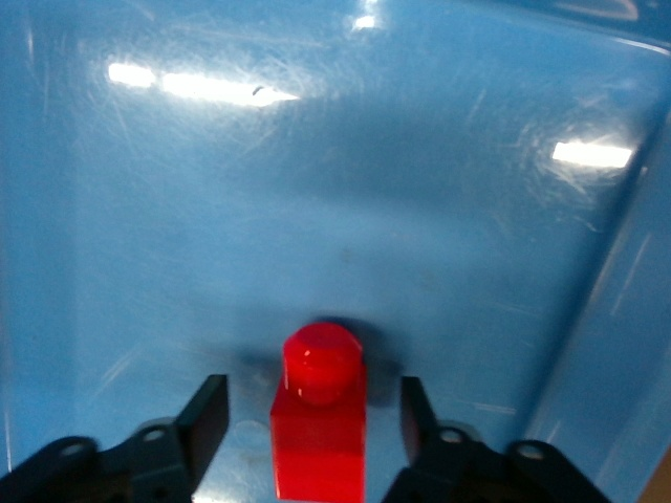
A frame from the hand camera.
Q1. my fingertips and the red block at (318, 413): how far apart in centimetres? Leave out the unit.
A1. 3.4

